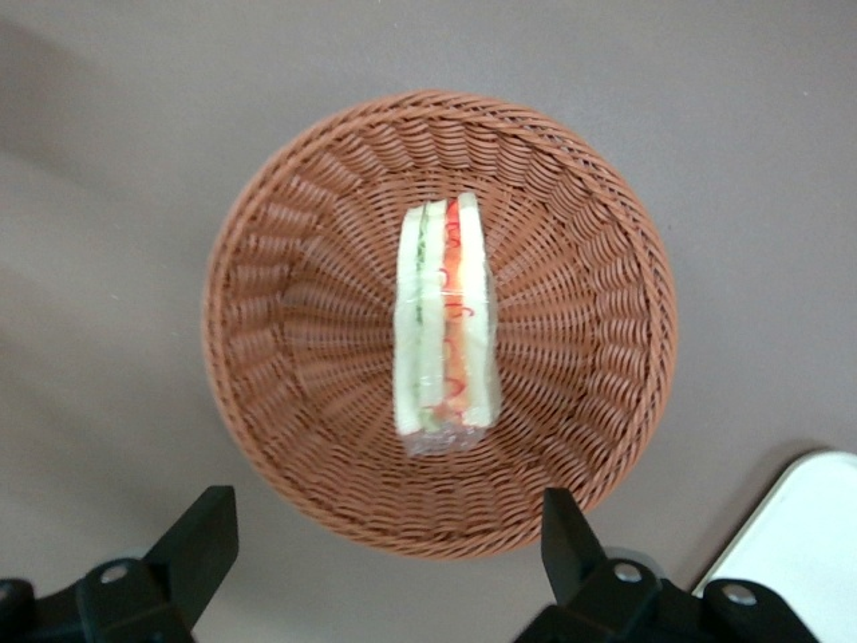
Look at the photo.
What's the planar correction from the current tool axis to the basket at pixel [296, 348]? Use millimetres. It may not be in the frame, in which case answer "n/a".

84 millimetres left, 3 millimetres up

need the TCP aimed at the tray at pixel [800, 551], camera frame up or down? It may not be in the frame, in which case answer "n/a".

down

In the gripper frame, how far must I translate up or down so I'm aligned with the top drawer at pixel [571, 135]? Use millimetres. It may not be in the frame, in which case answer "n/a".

n/a

At which pixel can you see a sandwich, and how far away, in millimetres? It may not be in the frame, in which case answer "n/a".

[445, 316], 274 millimetres

